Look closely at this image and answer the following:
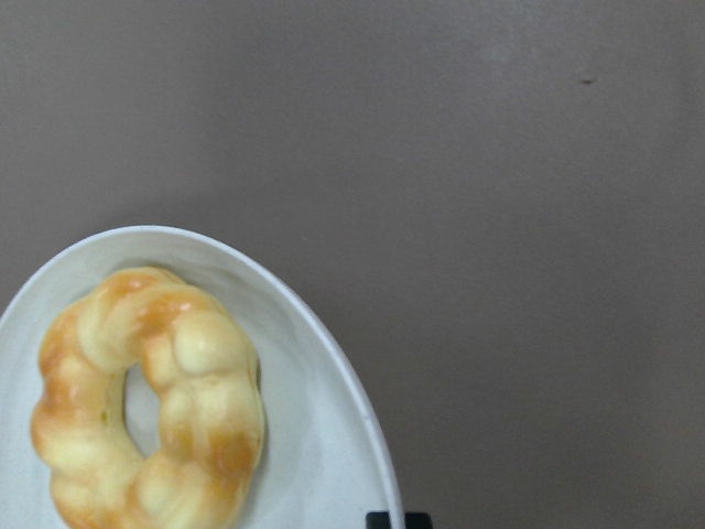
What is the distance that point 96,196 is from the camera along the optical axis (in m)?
0.210

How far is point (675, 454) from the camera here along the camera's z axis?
17.1 cm

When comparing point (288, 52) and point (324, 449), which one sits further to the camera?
point (288, 52)

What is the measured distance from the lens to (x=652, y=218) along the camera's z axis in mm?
173

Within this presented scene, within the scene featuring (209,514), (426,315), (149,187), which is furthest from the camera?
(149,187)

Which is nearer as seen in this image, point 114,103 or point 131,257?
point 131,257

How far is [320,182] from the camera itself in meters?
0.194

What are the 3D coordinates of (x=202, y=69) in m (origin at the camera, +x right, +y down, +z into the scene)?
(-0.060, -0.077, 0.203)

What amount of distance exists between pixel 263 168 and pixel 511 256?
0.324ft

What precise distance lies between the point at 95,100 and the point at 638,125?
8.24 inches

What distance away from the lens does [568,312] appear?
177 millimetres

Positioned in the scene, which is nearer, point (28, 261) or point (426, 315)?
point (426, 315)

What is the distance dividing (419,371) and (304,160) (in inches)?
3.56

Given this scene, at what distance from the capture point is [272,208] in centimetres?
19.7

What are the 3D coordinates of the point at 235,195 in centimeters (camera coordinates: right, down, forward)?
(-4.7, -2.6, 20.0)

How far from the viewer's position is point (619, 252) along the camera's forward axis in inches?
6.89

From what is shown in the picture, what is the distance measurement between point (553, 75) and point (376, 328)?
11.0cm

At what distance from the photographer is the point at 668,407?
172mm

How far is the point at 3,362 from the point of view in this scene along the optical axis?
0.207 meters

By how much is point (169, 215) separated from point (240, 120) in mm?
48

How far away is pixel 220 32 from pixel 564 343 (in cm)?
17.5

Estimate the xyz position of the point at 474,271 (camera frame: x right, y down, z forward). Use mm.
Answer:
(43, 3, 183)

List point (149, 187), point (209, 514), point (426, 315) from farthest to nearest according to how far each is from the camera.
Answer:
point (149, 187), point (426, 315), point (209, 514)
